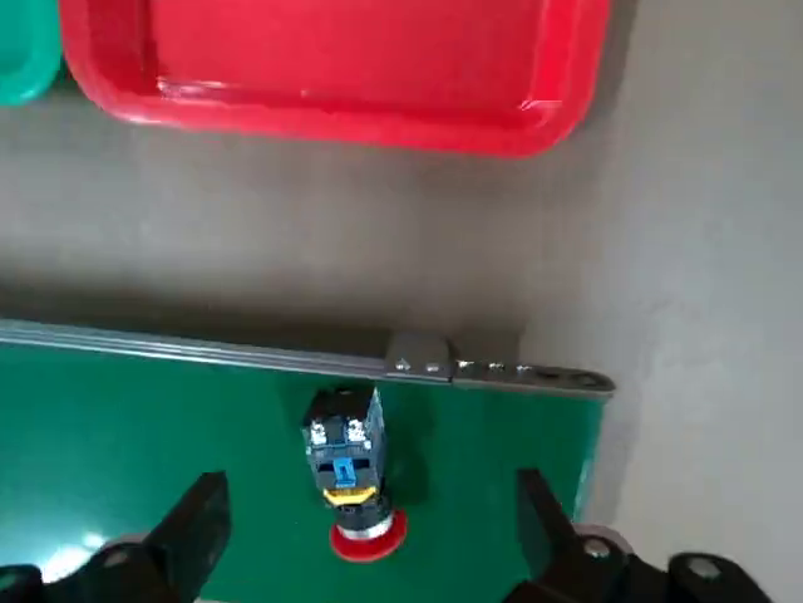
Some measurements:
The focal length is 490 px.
1. Where is the green tray near 29,21 relative to the red tray near 474,76 in the image, left or right?
left
2. If the gripper moves 8 inches straight forward, do its fingertips overshoot the position level with the red tray near 474,76? (Y/N)
Y.
